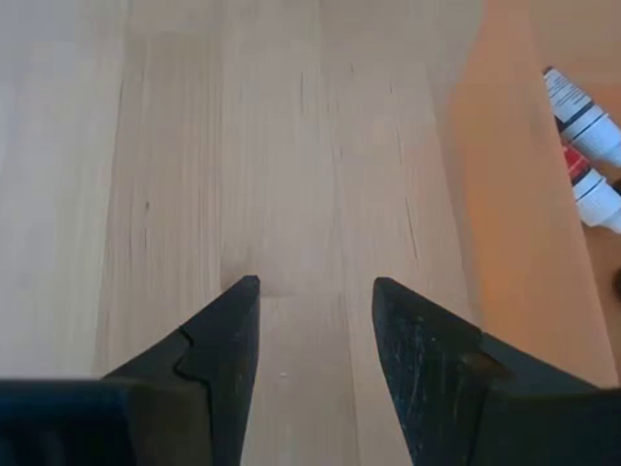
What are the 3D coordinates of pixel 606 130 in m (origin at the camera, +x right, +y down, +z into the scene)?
(0.114, -0.040, 0.169)

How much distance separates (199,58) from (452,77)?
0.12 m

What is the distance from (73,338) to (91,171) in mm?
69

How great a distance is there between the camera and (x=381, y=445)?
0.466 ft

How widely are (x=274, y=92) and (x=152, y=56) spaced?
62 millimetres

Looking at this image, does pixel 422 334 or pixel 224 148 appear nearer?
pixel 422 334

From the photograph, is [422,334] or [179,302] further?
[179,302]

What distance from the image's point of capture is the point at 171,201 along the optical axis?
0.17 metres

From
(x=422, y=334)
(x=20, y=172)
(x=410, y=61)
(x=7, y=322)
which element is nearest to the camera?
(x=422, y=334)

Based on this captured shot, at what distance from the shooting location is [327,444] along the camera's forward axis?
0.14m

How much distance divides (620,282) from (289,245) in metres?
0.13

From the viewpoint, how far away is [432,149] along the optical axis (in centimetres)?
18.4

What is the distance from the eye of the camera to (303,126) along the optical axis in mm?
184

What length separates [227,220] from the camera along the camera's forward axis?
16.7 centimetres

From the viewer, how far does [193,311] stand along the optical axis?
15.4cm

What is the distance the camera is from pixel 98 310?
5.95 inches

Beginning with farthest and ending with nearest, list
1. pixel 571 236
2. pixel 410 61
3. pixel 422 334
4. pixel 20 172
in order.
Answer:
pixel 410 61, pixel 20 172, pixel 571 236, pixel 422 334

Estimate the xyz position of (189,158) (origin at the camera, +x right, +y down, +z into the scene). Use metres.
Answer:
(-0.052, -0.032, 0.176)

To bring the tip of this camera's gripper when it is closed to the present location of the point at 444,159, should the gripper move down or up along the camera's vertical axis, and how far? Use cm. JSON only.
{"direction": "up", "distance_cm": 4.9}

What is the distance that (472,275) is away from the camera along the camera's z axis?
16.5 cm

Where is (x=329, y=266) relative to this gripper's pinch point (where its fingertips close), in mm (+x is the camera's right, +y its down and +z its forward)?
(4, -6, 54)

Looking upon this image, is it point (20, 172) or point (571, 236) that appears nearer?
point (571, 236)

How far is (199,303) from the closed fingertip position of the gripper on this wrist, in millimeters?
65

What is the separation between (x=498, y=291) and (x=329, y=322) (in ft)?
0.20

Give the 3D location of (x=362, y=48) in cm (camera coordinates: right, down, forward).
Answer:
(2.4, -8.7, 20.1)

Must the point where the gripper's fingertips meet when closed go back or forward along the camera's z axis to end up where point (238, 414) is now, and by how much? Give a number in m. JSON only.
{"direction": "back", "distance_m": 0.032}

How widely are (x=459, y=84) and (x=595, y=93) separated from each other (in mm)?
64
